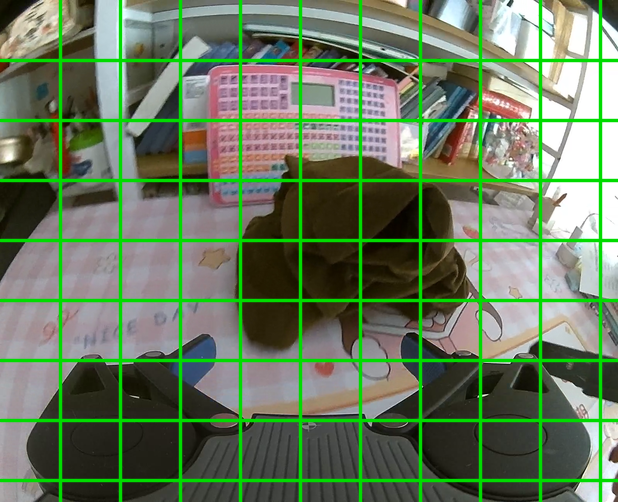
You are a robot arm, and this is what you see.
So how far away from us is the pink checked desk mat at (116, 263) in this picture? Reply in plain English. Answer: The distance from the camera to the pink checked desk mat at (116, 263) is 11.6 inches.
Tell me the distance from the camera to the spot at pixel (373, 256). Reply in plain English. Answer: Measured from the camera, the spot at pixel (373, 256) is 8.3 inches away.
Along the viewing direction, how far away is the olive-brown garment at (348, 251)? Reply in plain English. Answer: The range from the camera to the olive-brown garment at (348, 251) is 8.2 inches.
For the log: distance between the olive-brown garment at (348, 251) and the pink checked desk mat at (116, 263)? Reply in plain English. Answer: The segment joining the olive-brown garment at (348, 251) and the pink checked desk mat at (116, 263) has a length of 10.9 inches.
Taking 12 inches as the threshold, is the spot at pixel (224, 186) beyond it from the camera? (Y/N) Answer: Y.
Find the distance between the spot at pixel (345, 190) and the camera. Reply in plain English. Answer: Relative to the camera, the spot at pixel (345, 190) sits at a depth of 8.2 inches.
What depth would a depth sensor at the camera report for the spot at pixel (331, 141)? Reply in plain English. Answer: The depth of the spot at pixel (331, 141) is 16.3 inches.
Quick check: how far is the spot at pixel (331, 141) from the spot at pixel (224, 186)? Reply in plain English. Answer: In the real scene, the spot at pixel (331, 141) and the spot at pixel (224, 186) are separated by 6.8 inches, point to point.
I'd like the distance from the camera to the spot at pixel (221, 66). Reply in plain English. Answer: The distance between the camera and the spot at pixel (221, 66) comes out to 13.0 inches.
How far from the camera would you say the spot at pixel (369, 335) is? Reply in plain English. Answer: The camera sees the spot at pixel (369, 335) at a depth of 10.5 inches.
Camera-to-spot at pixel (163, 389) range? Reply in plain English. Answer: From where the picture was taken, the spot at pixel (163, 389) is about 2.7 inches away.
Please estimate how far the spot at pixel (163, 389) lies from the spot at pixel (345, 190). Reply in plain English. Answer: The Euclidean distance from the spot at pixel (163, 389) to the spot at pixel (345, 190) measures 7.0 inches.
